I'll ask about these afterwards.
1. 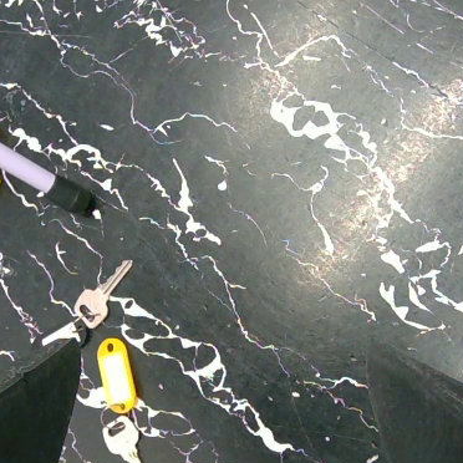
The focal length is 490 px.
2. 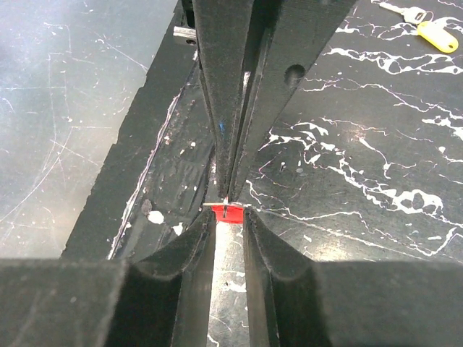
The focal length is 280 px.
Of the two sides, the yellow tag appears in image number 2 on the right.
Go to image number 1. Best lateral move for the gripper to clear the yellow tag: right.
